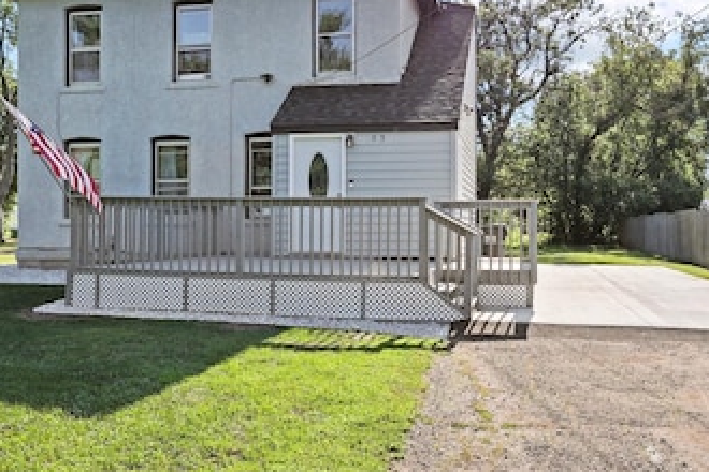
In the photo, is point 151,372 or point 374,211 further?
point 374,211

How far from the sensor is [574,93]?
32285 mm

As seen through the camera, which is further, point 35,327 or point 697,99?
point 697,99

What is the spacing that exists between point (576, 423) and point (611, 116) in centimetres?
2958

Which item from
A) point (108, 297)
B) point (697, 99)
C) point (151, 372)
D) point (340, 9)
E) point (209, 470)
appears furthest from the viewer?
point (697, 99)

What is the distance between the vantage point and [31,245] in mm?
14522

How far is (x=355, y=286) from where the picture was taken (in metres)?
8.73

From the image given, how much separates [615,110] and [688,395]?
94.1ft

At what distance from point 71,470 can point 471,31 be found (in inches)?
516

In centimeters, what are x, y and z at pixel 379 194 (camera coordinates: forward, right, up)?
(1203, 45, 74)

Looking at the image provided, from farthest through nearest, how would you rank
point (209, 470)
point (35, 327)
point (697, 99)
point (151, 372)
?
1. point (697, 99)
2. point (35, 327)
3. point (151, 372)
4. point (209, 470)

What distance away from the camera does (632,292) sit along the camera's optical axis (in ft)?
37.0

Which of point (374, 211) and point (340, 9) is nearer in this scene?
point (374, 211)

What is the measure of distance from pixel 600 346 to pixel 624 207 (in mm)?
26625

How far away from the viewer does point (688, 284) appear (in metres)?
12.7

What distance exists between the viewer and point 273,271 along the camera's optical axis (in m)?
8.93

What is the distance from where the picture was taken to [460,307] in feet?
27.5

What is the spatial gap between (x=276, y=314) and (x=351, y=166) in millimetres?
4085

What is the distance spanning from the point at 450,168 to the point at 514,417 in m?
7.36

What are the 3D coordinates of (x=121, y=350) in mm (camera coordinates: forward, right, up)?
(6662, -2157, -1065)

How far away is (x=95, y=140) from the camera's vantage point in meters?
14.2

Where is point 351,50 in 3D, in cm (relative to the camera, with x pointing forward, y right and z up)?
(1312, -4, 355)

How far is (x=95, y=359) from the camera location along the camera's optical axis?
20.6ft
